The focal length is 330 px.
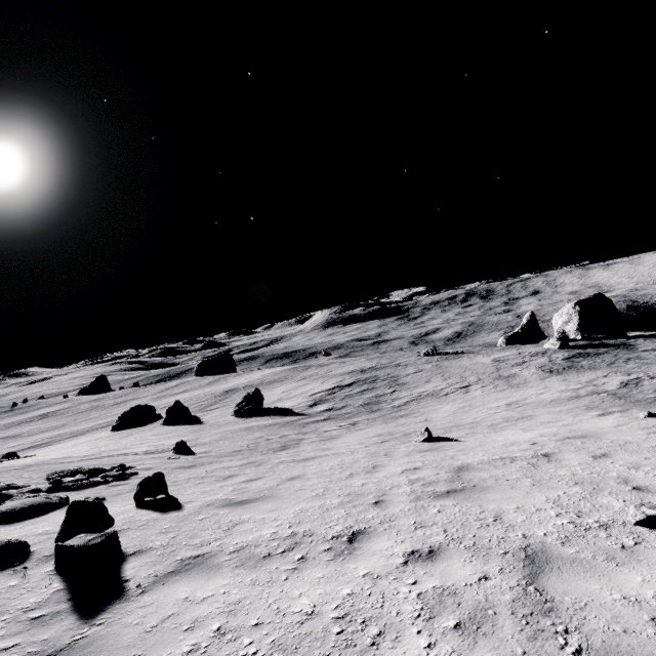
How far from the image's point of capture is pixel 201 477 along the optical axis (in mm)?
9609

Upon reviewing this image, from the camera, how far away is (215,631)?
290 cm

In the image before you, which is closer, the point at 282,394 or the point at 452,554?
the point at 452,554

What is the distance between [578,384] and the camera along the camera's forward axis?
731 inches

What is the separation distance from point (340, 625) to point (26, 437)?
6739 cm

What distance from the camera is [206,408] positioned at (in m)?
38.8

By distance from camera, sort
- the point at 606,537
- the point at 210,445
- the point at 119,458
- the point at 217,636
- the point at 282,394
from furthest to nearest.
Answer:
the point at 282,394 → the point at 210,445 → the point at 119,458 → the point at 606,537 → the point at 217,636

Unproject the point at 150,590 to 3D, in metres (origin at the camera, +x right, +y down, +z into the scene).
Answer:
(-2.02, 2.98, 3.72)

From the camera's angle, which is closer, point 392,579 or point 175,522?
point 392,579

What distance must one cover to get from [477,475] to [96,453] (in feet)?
59.7

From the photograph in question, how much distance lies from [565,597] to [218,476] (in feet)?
28.6

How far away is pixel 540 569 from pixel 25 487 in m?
11.4

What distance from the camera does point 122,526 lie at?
5.70 metres

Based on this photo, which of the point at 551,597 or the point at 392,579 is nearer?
the point at 551,597

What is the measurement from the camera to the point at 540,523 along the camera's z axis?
439 centimetres

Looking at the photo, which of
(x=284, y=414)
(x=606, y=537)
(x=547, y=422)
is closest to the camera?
(x=606, y=537)

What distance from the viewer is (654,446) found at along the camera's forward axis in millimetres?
7367

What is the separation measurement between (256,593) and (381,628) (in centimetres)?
142

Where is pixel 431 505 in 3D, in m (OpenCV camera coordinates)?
(1.72, 2.98, 5.49)

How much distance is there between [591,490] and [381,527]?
11.8ft

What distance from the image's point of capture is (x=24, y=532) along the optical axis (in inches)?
224

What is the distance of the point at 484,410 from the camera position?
16.5 m

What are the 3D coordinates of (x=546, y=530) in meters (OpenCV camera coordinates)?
(2.78, 2.57, 4.16)
